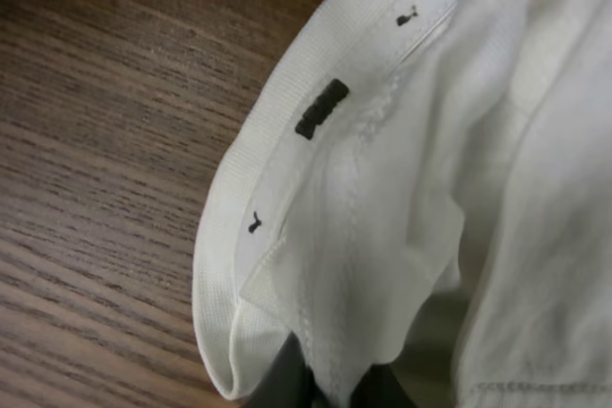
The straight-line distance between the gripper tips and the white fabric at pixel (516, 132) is 0.068 m.
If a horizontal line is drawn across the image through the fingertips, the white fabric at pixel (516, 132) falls above it.
